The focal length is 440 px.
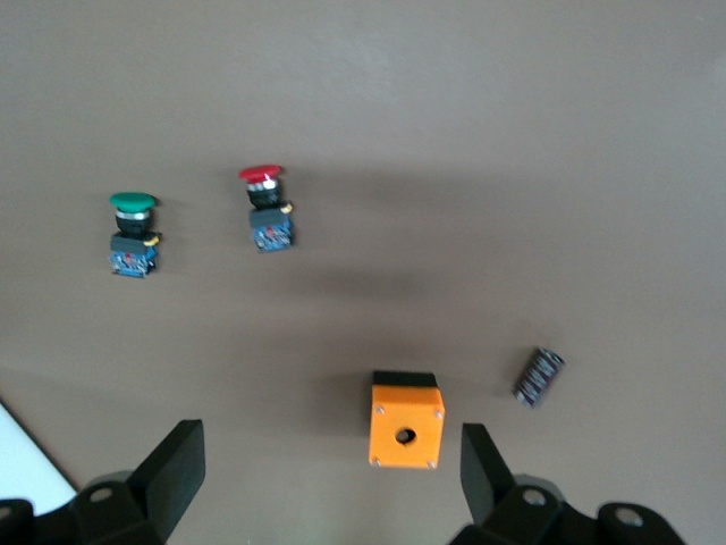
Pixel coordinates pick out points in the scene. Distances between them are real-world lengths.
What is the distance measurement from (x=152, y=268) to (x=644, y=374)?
0.556m

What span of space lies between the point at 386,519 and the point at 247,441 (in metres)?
0.214

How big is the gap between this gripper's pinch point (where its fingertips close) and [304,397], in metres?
0.361

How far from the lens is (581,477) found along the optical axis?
552mm

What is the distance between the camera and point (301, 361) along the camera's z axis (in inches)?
19.44

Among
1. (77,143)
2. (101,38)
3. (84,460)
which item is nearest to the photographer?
(101,38)

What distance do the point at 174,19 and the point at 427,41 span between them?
8.70 inches

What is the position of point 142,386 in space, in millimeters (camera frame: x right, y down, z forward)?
(-259, 130, 505)

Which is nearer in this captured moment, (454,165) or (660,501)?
(454,165)

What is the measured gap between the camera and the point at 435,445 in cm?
45.5

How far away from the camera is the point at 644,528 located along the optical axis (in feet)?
0.302

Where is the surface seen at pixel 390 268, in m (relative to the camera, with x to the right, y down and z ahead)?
(0.026, -0.006, 0.456)

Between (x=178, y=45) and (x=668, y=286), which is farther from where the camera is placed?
(x=668, y=286)

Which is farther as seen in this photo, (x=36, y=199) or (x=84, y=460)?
(x=84, y=460)

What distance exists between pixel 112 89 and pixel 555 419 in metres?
0.584

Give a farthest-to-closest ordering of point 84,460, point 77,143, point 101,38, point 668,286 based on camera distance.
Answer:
point 84,460 → point 668,286 → point 77,143 → point 101,38

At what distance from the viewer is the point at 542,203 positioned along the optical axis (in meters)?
0.432

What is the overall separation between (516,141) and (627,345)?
265mm

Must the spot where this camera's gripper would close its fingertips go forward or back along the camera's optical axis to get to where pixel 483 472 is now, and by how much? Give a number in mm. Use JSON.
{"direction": "back", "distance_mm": 46}

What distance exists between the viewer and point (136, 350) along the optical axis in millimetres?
489

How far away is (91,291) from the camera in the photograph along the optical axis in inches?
18.27

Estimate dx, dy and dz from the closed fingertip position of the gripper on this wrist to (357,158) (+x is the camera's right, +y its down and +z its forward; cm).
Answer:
(0.3, -17.0, 25.4)

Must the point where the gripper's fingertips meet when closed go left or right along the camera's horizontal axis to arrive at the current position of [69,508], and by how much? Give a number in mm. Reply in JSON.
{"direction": "left", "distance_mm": 62}

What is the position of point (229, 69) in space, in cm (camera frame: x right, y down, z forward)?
(-12.2, -18.3, 39.1)

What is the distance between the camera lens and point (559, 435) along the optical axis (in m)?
0.530

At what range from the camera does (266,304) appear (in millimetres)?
470

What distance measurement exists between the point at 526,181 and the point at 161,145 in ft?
1.153
